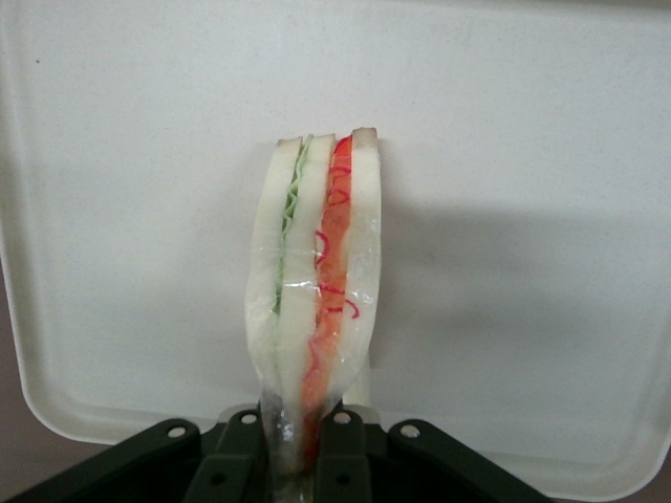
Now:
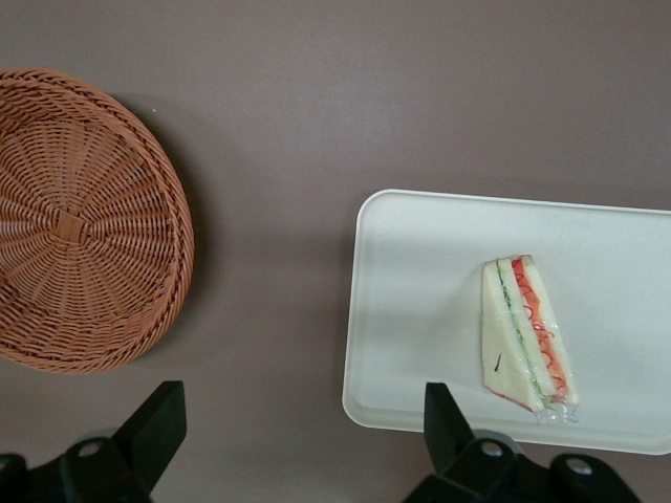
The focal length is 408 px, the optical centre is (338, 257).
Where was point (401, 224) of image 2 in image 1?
[75, 41]
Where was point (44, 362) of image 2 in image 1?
out of view
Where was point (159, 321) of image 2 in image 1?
out of view
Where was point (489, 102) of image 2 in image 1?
out of view
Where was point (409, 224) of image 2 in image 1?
[92, 41]
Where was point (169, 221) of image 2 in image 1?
out of view
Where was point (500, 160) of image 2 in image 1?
out of view
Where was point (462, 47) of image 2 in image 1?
out of view
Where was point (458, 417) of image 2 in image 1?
on the gripper
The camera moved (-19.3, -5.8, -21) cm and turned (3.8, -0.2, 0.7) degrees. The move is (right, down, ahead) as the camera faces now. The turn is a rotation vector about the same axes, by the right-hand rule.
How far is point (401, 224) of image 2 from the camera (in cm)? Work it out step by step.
In image 1: (75, 41)
Lens distortion: small
With the camera's turn undone = (75, 41) rotated by (-3.8, 0.2, -0.7) degrees = (83, 78)
Parallax in x = 83 − 401 = -318 px
Pixels from centre = 83 − 338 = -255 px
Depth = (focal length × move right − pixels from centre × move ahead) ÷ parallax = (408 × (-19.3) − (-255) × (-21)) ÷ (-318) = (-7874.4 − 5355) ÷ (-318) = -13229.4 ÷ (-318) = 41.6 cm
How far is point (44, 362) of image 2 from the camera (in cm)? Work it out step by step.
In image 1: out of view, so can't triangulate
Estimated depth ≈ 41.7 cm
